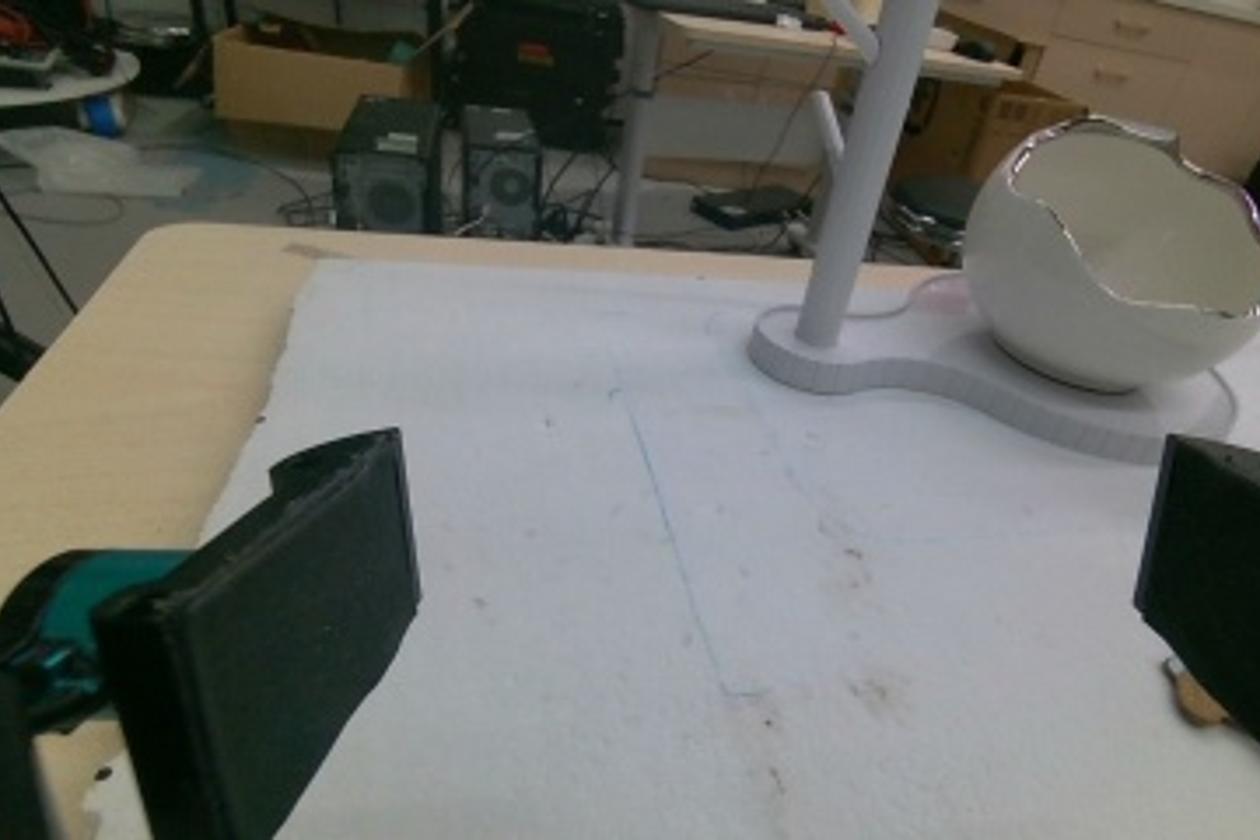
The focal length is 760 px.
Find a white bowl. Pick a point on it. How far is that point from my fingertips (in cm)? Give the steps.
Where the fingertips would meet: at (765, 470), depth ≈ 11.4 cm
White bowl: at (1125, 264), depth ≈ 39.5 cm
Ahead = object depth - fingertip depth = 39.5 - 11.4 = 28.1 cm
Right of the fingertips ≈ 21.2 cm
Down from the fingertips ≈ -8.9 cm
Straight-line distance = √(ahead² + right² + down²) = √(28.1² + 21.2² + (-8.9)²) = 36.3 cm
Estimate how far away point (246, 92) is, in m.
2.043
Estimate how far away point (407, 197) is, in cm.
140.1
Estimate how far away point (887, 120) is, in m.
0.294
